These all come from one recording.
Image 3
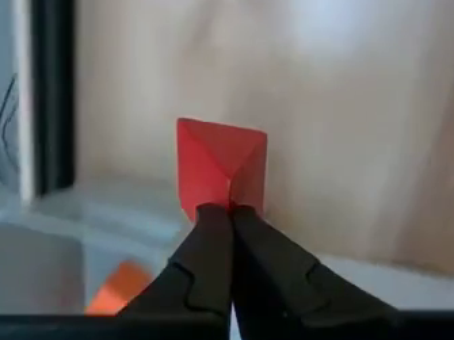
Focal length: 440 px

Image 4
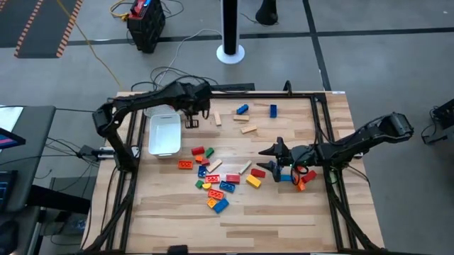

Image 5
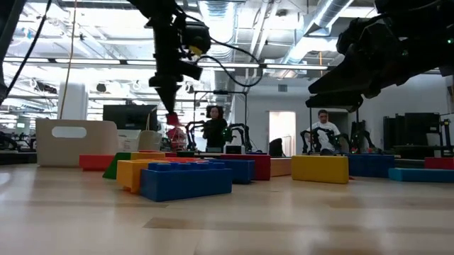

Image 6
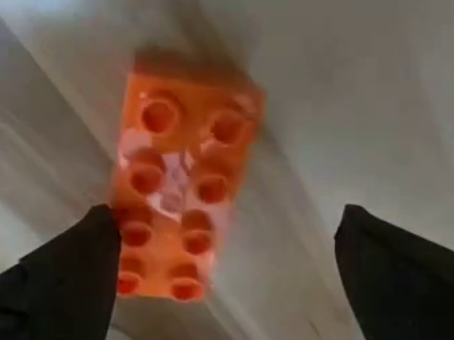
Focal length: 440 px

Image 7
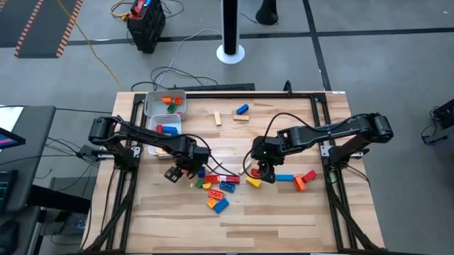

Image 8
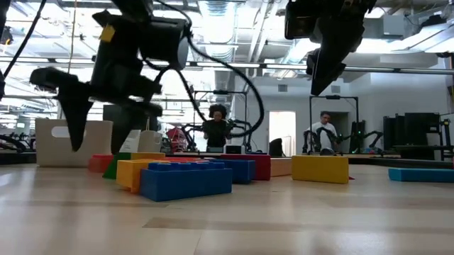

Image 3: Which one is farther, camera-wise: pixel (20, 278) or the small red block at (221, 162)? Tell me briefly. pixel (20, 278)
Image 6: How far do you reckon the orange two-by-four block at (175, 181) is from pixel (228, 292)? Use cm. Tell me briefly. It comes to 6.4 centimetres.
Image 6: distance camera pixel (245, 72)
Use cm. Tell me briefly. I'd estimate 11.8 centimetres.
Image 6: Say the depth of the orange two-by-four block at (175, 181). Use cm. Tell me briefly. About 10.6 centimetres.
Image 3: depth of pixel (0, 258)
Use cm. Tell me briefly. The depth is 22.3 centimetres.
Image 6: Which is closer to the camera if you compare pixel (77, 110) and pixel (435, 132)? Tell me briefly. Pixel (77, 110) is closer.
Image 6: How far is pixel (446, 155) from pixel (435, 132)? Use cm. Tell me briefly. roughly 1.0 centimetres
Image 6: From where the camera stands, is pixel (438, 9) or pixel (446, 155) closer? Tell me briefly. Pixel (438, 9) is closer to the camera.
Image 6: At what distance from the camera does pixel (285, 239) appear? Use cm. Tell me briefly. The depth is 14.8 centimetres.
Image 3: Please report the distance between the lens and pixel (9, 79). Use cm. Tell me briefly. Its depth is about 130.7 centimetres.
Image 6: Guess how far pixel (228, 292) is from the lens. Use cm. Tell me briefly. Roughly 15.5 centimetres.
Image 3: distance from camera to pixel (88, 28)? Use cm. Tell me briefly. 24.5 centimetres from the camera.
